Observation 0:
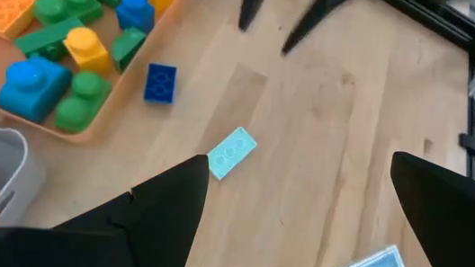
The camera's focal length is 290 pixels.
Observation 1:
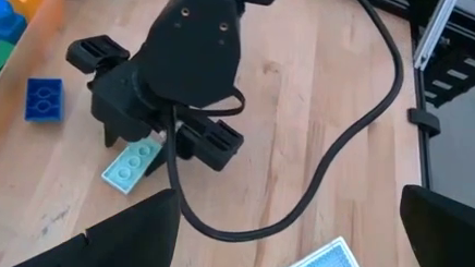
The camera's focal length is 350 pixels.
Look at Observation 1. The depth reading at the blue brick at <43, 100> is 0.359 meters.
